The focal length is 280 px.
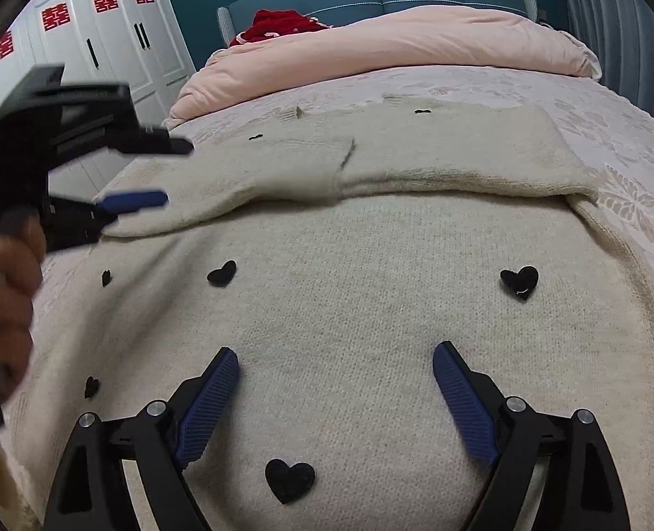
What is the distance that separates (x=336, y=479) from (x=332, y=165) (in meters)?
0.196

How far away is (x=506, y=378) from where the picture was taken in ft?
0.263

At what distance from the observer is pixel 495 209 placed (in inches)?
5.61

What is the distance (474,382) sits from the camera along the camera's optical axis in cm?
7.4

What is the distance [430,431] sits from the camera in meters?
0.077

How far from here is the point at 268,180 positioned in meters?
0.193

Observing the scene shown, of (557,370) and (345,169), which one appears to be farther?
(345,169)

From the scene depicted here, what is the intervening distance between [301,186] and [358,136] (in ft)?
0.350

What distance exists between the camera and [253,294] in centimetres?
14.2

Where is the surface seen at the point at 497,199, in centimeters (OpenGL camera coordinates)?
(10.7, 4.3, -14.9)

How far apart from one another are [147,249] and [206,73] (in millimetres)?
938

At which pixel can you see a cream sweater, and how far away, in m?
(357, 316), 0.118 m

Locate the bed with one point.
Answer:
[625,125]

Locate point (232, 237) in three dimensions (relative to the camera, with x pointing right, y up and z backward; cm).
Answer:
(-6.6, 2.0, -18.6)

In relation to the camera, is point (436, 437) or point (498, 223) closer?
point (436, 437)

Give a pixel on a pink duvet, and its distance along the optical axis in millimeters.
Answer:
(402, 44), 614 millimeters

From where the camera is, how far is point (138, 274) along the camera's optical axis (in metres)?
0.193

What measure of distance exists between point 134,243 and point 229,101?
0.728 meters

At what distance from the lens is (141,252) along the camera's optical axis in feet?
0.710

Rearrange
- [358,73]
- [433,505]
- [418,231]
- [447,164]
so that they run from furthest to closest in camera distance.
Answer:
1. [358,73]
2. [447,164]
3. [418,231]
4. [433,505]
